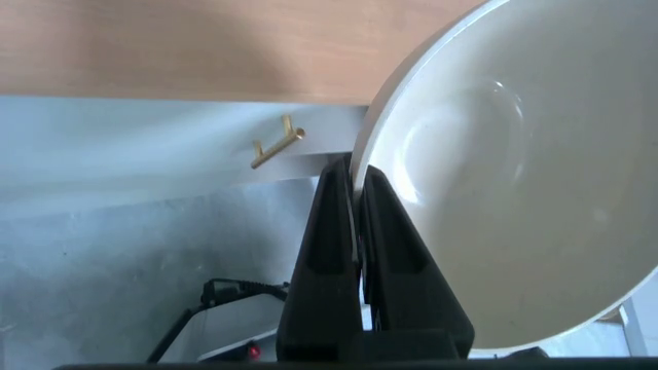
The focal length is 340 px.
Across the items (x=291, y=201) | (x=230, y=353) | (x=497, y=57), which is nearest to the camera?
(x=497, y=57)

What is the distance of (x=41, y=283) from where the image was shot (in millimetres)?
731

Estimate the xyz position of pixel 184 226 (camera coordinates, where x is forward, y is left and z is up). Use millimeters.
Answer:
(908, 395, -99)

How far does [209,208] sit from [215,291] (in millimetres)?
285

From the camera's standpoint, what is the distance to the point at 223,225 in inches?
38.15

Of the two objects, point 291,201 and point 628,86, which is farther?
point 291,201

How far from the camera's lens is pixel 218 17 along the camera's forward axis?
7.99 inches

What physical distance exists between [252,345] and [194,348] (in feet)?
0.40

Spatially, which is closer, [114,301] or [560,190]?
[560,190]

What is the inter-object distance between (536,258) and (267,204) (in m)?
0.92

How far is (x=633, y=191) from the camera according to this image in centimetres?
16.8

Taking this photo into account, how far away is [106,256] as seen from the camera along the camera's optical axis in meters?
0.80

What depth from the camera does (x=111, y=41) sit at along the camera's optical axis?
0.568 feet

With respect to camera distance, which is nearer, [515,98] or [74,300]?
[515,98]

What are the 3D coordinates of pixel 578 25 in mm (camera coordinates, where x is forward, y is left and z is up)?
(140, -106, 70)

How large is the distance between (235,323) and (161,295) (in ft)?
0.91

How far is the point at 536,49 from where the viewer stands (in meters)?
0.15

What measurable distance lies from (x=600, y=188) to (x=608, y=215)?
0.57 inches

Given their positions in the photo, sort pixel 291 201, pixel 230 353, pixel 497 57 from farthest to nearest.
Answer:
pixel 291 201, pixel 230 353, pixel 497 57

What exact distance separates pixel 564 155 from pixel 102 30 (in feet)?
0.83

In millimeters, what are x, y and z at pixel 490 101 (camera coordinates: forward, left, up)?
(171, -83, 46)

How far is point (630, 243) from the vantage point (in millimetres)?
168

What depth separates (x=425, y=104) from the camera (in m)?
0.16
